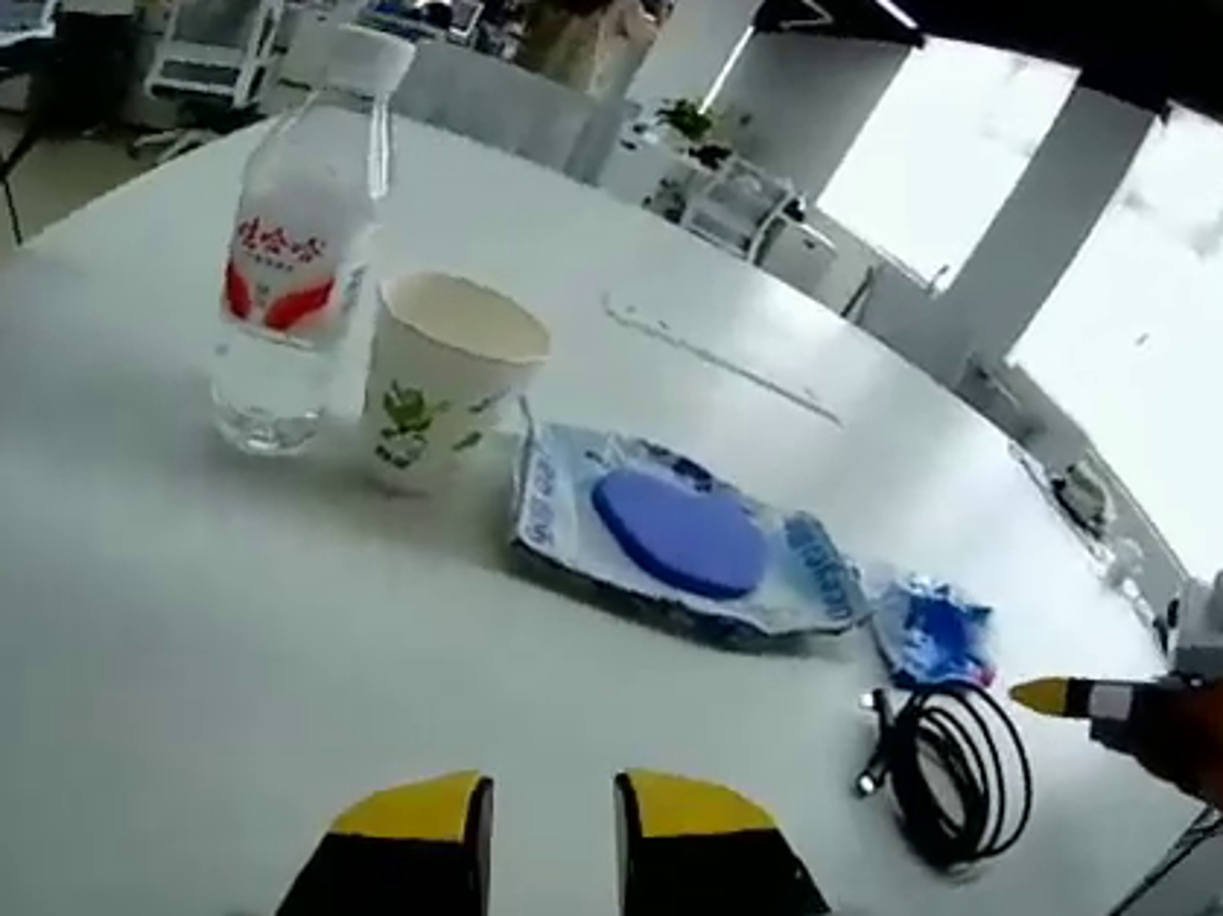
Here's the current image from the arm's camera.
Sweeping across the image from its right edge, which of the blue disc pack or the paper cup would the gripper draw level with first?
The blue disc pack
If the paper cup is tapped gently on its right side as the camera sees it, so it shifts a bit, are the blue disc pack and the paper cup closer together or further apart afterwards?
Further apart
